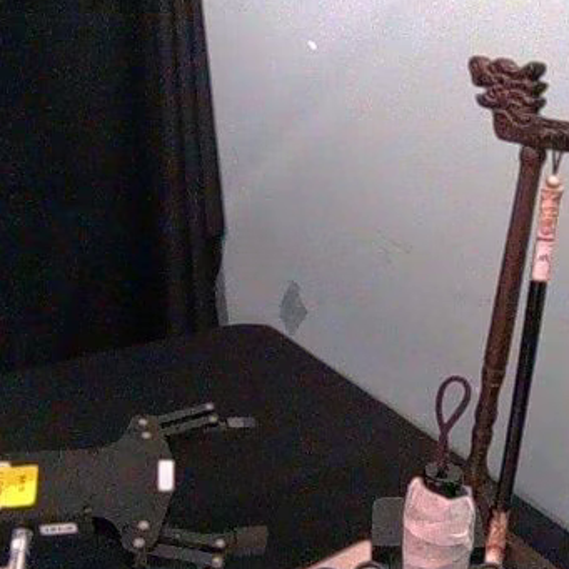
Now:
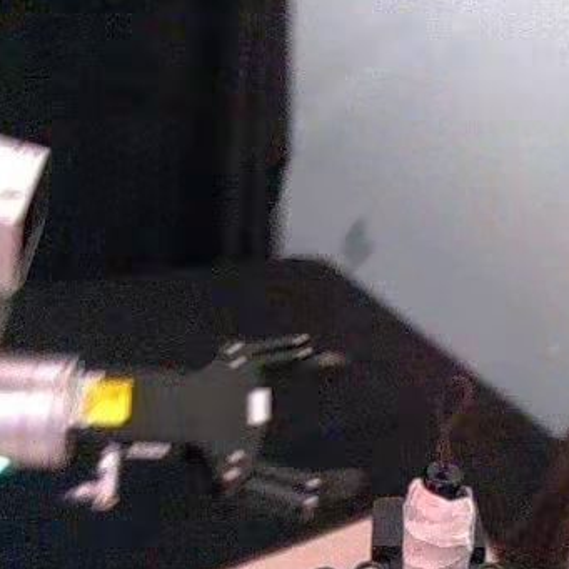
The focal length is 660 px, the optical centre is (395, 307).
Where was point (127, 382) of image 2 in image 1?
[33, 466]
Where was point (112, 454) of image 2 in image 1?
[20, 537]
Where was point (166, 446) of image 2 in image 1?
[74, 523]
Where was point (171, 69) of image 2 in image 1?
[99, 158]
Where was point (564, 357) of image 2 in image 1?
hidden
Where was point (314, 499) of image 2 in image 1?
[220, 559]
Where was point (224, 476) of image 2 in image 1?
[132, 545]
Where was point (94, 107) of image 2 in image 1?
[26, 202]
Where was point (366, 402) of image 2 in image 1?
[302, 460]
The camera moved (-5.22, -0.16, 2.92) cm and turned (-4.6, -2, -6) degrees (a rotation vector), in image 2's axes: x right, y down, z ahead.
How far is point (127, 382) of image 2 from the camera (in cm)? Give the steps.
Match in image 1: (33, 466)
Lens distortion: small
With the camera's turn undone = (33, 466) rotated by (4.6, 2, 6) degrees = (56, 373)
Parallax in x = 56 - 127 = -71 px
Pixels from centre = 56 - 395 = -339 px
Depth = (focal length * move right - pixels from centre * move ahead) / parallax = (660 * (-5.22) - (-339) * 2.92) / (-71) = (-3445.2 - (-989.88)) / (-71) = -2455.32 / (-71) = 34.6 cm
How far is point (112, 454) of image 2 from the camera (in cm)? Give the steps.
Match in image 1: (20, 537)
Lens distortion: small
With the camera's turn undone = (20, 537) rotated by (4.6, 2, 6) degrees = (39, 438)
Parallax in x = 39 - 112 = -73 px
Pixels from centre = 39 - 395 = -356 px
Depth = (focal length * move right - pixels from centre * move ahead) / parallax = (660 * (-5.22) - (-356) * 2.92) / (-73) = (-3445.2 - (-1039.52)) / (-73) = -2405.68 / (-73) = 33.0 cm
